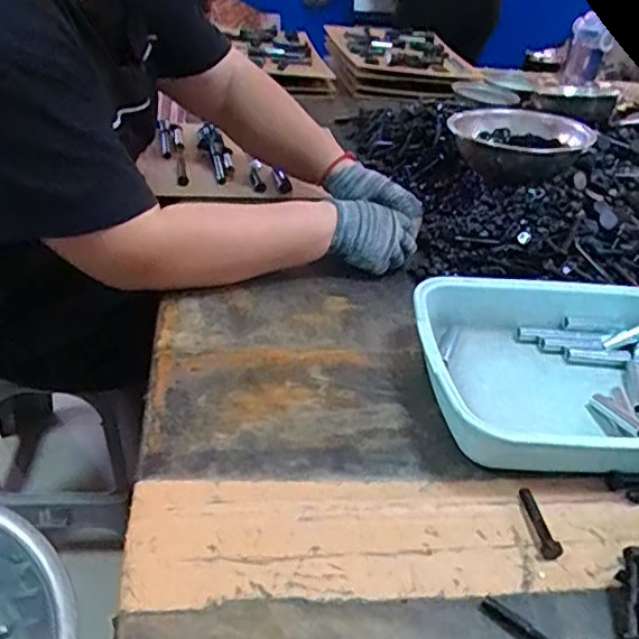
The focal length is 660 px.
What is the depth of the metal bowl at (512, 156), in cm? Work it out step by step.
Opposite edges: (451, 134), (598, 134)
True span ≈ 22.0 cm
Span in pixels = 598 − 451 = 147 px
Distance from the camera = focal length × true span ÷ span in pixels = 660 × 22.0 ÷ 147 = 98.8 cm
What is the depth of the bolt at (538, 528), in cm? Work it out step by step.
Opposite edges: (518, 490), (557, 559)
True span ≈ 6.0 cm
Span in pixels = √((557 − 518)² + (559 − 490)²) = 79 px
Distance from the camera = focal length × true span ÷ span in pixels = 660 × 6.0 ÷ 79 = 50.1 cm
